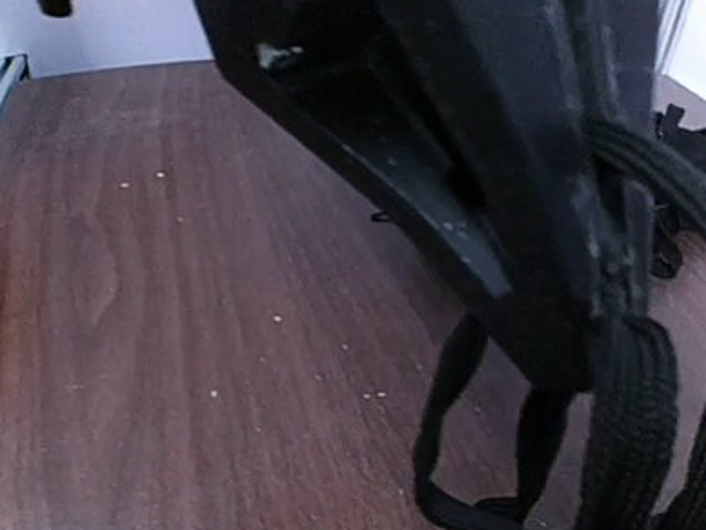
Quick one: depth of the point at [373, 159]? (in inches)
4
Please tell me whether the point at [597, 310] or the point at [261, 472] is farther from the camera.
point at [261, 472]
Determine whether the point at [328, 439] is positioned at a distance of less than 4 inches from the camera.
no
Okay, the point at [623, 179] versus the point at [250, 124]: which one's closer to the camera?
point at [623, 179]
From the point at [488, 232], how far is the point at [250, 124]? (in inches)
14
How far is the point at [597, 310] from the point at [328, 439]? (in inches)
6
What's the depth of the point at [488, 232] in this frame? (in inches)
3
